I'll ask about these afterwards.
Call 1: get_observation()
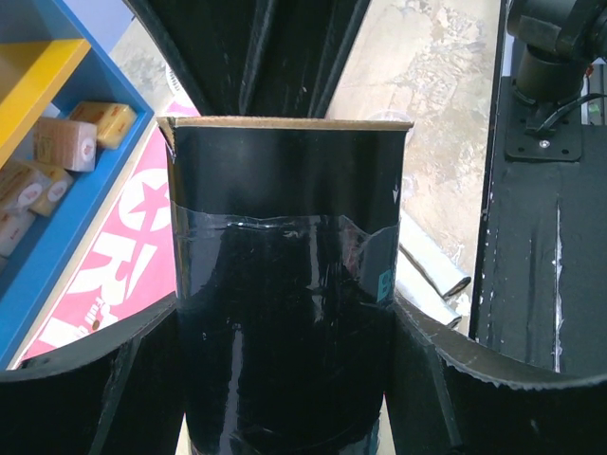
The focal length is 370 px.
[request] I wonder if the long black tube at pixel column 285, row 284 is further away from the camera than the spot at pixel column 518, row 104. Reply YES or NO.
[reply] NO
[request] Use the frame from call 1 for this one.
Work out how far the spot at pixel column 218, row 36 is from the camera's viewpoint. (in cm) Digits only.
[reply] 9.5
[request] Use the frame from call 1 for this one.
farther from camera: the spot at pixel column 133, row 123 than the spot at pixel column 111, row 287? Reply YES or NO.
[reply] YES
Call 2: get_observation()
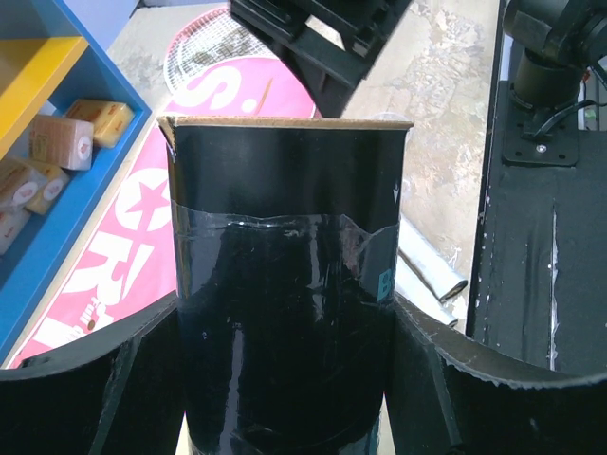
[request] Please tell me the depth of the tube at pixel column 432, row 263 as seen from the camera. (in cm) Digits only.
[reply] 34.5
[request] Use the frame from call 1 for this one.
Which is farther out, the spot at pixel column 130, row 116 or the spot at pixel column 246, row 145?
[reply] spot at pixel column 130, row 116
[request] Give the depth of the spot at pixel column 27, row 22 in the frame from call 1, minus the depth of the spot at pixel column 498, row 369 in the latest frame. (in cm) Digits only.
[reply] 40.9
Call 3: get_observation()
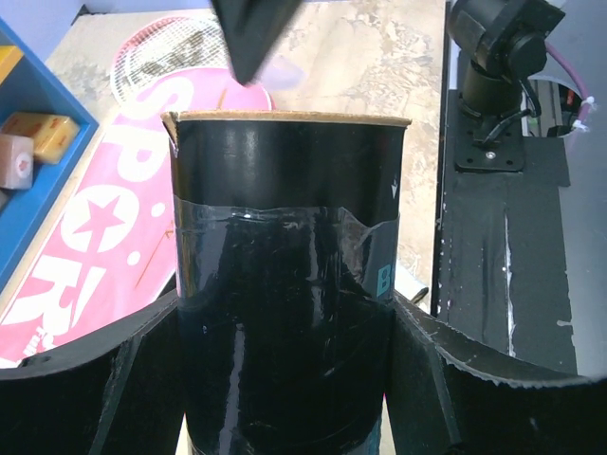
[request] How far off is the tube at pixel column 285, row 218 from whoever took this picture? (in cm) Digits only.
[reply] 8.1
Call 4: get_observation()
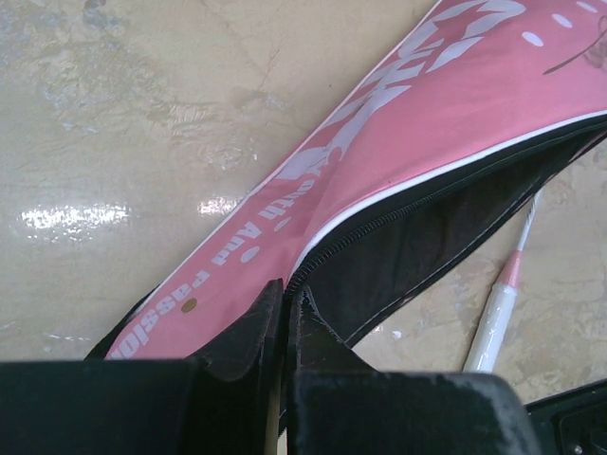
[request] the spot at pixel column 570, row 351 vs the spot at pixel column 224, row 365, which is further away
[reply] spot at pixel column 570, row 351
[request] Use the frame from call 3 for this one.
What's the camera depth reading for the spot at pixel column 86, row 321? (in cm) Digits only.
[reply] 38.0
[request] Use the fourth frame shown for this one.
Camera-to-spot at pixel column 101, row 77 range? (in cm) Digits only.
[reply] 30.4
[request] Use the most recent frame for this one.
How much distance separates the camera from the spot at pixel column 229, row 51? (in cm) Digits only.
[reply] 33.7
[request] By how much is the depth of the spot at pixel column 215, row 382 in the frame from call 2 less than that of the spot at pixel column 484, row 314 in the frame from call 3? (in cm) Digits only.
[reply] 23.9
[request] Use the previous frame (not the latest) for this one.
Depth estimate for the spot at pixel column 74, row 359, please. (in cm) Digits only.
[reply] 7.2
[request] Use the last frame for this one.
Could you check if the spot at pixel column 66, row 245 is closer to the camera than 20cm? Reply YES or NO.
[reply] NO
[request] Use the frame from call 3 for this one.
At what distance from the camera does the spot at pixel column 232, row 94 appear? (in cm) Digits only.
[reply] 48.4
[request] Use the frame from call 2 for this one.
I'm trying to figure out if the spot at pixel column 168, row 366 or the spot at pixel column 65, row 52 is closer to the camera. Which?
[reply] spot at pixel column 168, row 366
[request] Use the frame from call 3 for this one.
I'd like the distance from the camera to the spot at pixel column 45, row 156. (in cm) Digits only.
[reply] 50.4
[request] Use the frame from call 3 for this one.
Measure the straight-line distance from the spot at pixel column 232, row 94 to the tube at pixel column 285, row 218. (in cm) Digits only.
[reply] 45.0
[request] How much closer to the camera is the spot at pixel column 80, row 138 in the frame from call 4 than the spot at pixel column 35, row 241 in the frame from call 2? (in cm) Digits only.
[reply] 20.4
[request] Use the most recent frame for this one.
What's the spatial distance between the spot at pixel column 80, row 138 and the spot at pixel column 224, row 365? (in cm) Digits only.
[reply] 29.8
